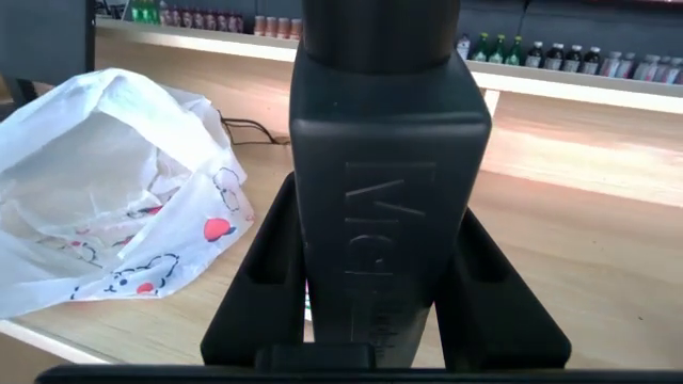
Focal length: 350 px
Prompt: What's the range from the camera to the spot at <196, 20>?
Response: 2082 mm

Prompt: Is the spot at <638, 205> farther from the camera than the spot at <41, 116>?
Response: yes

Prompt: need distance the spot at <210, 93> to the spot at <582, 116>
Response: 643 mm

Prompt: Is the spot at <91, 134> located more distant from the camera compared to the spot at <210, 93>?
Response: no

Prompt: Report the depth value at the spot at <229, 164>.
Response: 405 mm

Prompt: Determine whether the spot at <582, 116> is positioned at a distance of less than 300 mm from the camera.
Response: no

Prompt: Checking: how far is the spot at <91, 134> from the spot at <196, 20>?
Response: 1976 mm

